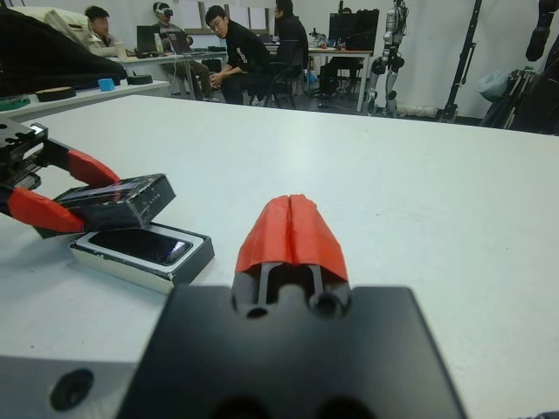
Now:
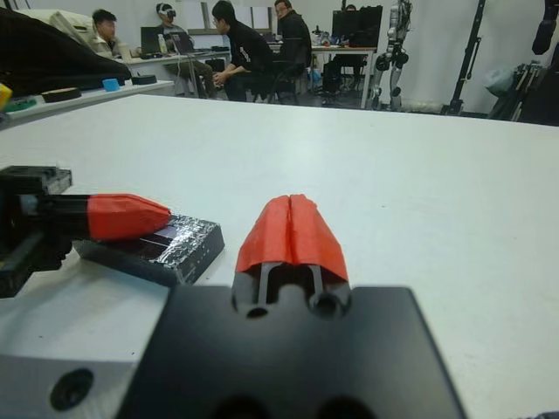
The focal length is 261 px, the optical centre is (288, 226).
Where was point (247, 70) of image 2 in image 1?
[244, 71]
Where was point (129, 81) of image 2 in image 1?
[125, 81]
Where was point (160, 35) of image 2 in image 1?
[156, 34]
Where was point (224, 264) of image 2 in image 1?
[215, 271]
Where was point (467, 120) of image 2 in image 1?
[462, 127]
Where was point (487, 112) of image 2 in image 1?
[482, 117]
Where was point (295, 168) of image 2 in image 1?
[291, 173]
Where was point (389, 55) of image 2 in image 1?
[385, 59]
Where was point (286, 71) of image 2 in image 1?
[282, 72]
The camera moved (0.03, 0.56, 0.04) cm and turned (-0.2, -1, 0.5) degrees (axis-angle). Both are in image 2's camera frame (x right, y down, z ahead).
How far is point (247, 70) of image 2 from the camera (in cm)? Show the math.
Match in image 1: (244, 71)
Lens distortion: small
Without the rotation = (244, 71) rotated by (0.2, 1, -0.5) degrees = (247, 71)
Disparity in y = 71 − 70 = 1 px, too small to triangulate
Depth by eye ≈ 220.6 cm
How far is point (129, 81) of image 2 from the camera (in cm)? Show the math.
Match in image 1: (125, 81)
Lens distortion: small
Without the rotation = (125, 81) rotated by (0.2, 1, -0.5) degrees = (130, 83)
Disparity in y = 83 − 81 = 2 px, too small to triangulate
Depth by eye ≈ 109.5 cm
